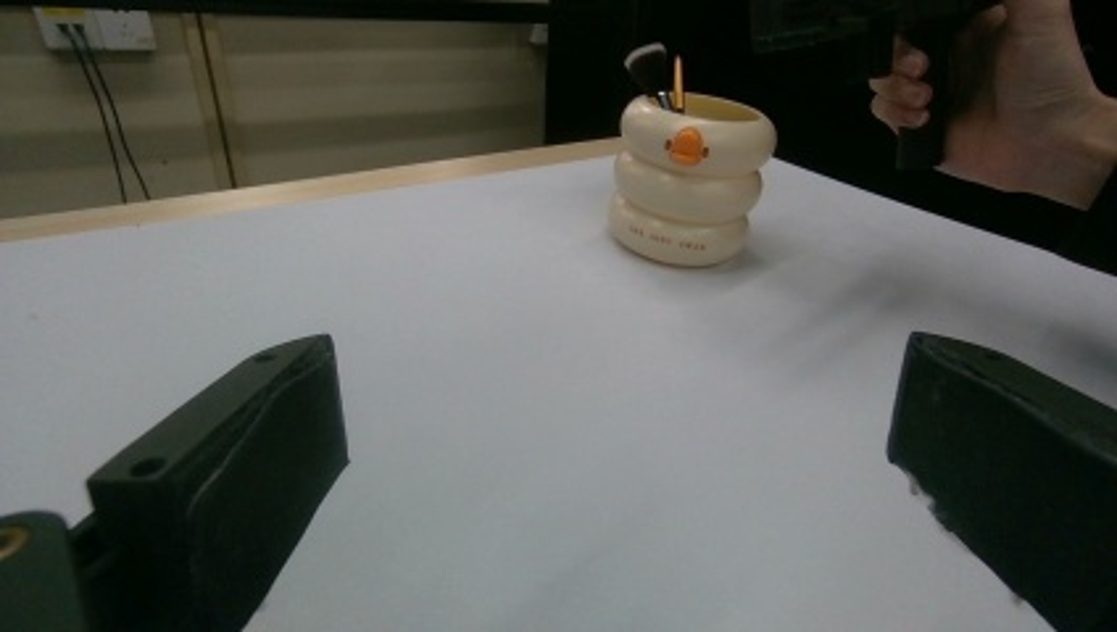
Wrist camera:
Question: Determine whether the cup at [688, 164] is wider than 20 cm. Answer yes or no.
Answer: No.

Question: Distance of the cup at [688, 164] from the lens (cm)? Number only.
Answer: 34.5

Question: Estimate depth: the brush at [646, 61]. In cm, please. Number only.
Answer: 37.9

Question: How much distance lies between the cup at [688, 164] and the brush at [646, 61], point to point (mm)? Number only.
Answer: 87

